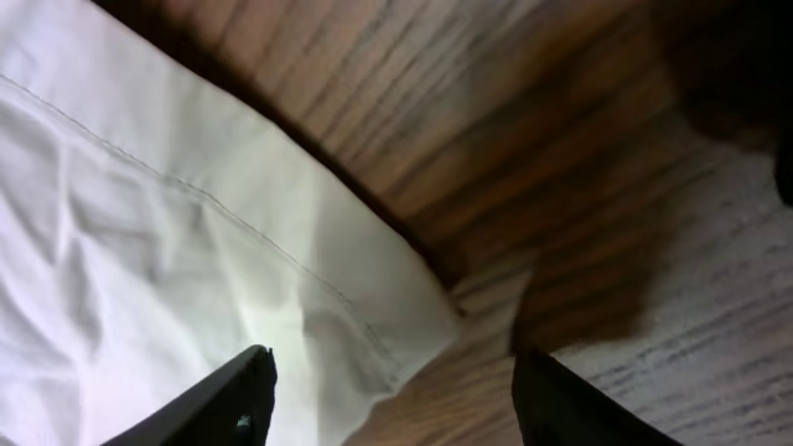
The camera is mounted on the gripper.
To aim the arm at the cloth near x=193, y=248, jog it 2.4 in left and 0.5 in up.
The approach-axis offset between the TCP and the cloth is 1.4 in.
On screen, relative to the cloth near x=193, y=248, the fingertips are lower.
